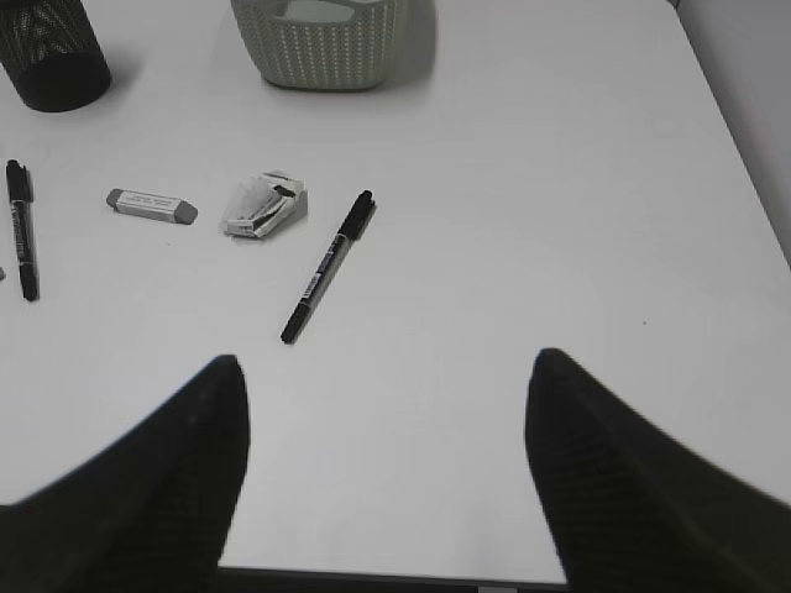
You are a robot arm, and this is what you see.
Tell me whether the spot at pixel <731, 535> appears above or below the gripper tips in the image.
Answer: The spot at pixel <731, 535> appears below the gripper tips in the image.
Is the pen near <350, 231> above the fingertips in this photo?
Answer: Yes.
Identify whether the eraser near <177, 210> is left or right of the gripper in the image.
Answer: Relative to the end effector, the eraser near <177, 210> falls on the left.
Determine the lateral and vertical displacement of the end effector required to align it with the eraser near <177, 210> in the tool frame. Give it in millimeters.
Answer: The in-plane displacement from the gripper axis to the eraser near <177, 210> amounts to 152 millimeters left and 70 millimeters down.
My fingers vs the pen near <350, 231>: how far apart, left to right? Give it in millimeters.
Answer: The lateral move that lines the hand up with the pen near <350, 231> is 25 millimeters left.
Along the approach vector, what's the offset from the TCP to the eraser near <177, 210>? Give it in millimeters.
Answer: Depth-wise, along the approach, the eraser near <177, 210> lies in front of the fingers by 332 millimeters.
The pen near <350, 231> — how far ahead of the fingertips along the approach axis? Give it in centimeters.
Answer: In the gripper's forward direction, the gap from the tips to the pen near <350, 231> measures 31.3 centimeters.
